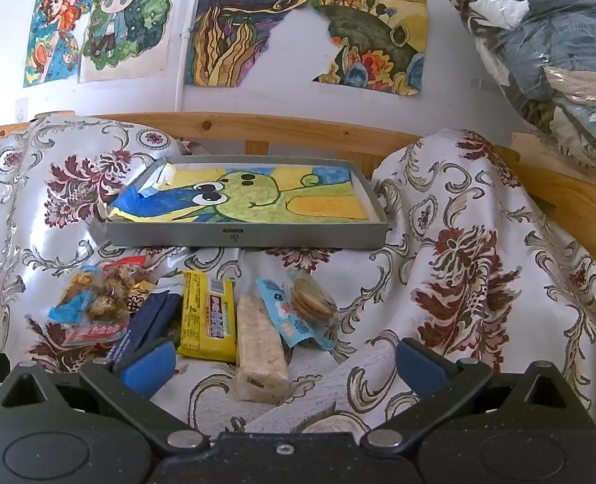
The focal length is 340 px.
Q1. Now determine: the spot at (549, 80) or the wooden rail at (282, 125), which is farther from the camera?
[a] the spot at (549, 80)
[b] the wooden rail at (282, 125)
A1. b

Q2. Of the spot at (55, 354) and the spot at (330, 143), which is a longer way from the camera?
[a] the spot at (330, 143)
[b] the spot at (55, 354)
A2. a

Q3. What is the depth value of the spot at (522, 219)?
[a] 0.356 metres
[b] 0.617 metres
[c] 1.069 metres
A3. a

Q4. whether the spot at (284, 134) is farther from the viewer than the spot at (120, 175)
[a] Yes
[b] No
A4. a

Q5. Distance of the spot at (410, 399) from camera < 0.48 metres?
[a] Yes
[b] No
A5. a

